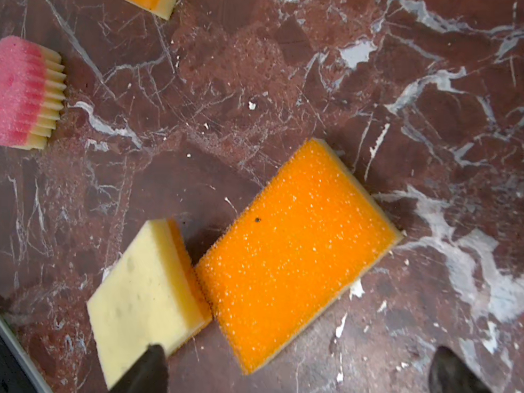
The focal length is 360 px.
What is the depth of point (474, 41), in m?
0.18
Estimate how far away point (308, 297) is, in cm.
18.9
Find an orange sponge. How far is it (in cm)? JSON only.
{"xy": [312, 234], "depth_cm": 19.3}
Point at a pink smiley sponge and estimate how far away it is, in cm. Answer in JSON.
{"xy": [24, 72], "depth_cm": 34.2}
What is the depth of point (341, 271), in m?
0.18
